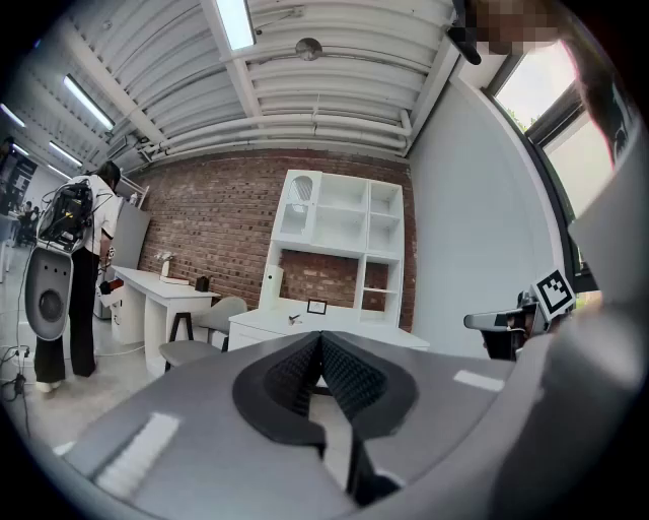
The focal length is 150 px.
Comparing the spot at (190, 344) with the spot at (228, 262), the object at greater depth is the spot at (228, 262).
The spot at (367, 123) is at a depth of 1.22 meters.
Looking at the spot at (353, 387) and the spot at (259, 122), the camera sits closer to the spot at (353, 387).
In this photo, of the spot at (287, 160) and the spot at (392, 284), the one closer to the camera is the spot at (392, 284).
Taking depth into account, the spot at (287, 160) and the spot at (392, 284) are 1.75 meters apart.
